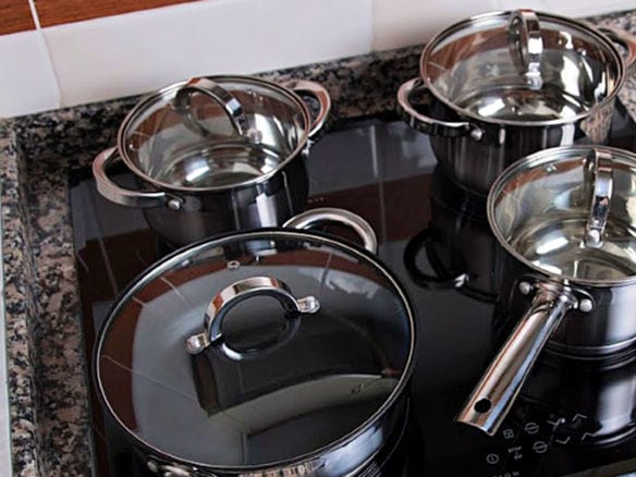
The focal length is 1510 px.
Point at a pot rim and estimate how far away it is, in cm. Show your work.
Location: (244, 236)
Opposite edges: (94, 356), (416, 339)
Span in the image = sqrt((416 - 94)^2 + (356 - 339)^2) = 322 px
True span ≈ 24.9 cm
Distance from the camera = focal length * true span / span in the image = 1510 * 24.9 / 322 = 116.8 cm
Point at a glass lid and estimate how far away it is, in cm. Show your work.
Location: (255, 350)
Opposite edges: (98, 380), (410, 319)
Span in the image = sqrt((410 - 98)^2 + (380 - 319)^2) = 318 px
True span ≈ 23.5 cm
Distance from the camera = focal length * true span / span in the image = 1510 * 23.5 / 318 = 111.6 cm
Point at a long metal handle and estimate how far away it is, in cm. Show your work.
Location: (514, 362)
Opposite edges: (473, 426), (561, 290)
Span in the image = sqrt((561 - 473)^2 + (426 - 290)^2) = 162 px
True span ≈ 11.6 cm
Distance from the camera = focal length * true span / span in the image = 1510 * 11.6 / 162 = 108.1 cm
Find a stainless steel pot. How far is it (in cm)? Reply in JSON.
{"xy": [579, 259], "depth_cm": 123.5}
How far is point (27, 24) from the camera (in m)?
1.277
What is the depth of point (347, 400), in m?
1.087
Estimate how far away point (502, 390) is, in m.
1.067
